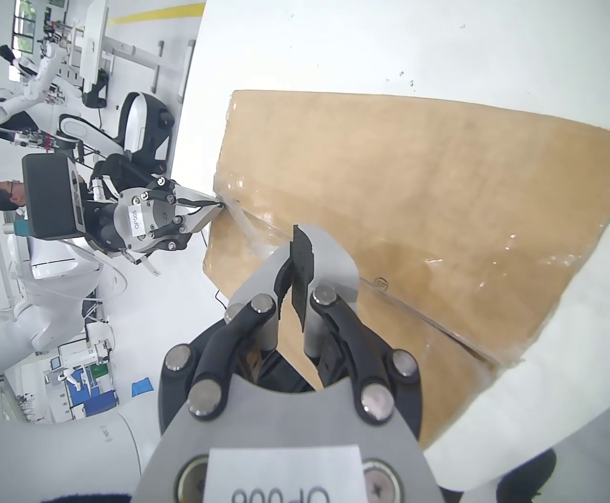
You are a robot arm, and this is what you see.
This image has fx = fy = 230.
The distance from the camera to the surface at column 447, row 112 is 118 mm.
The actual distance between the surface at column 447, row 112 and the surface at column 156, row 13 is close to 3297 mm.
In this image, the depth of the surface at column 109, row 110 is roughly 2933 mm.
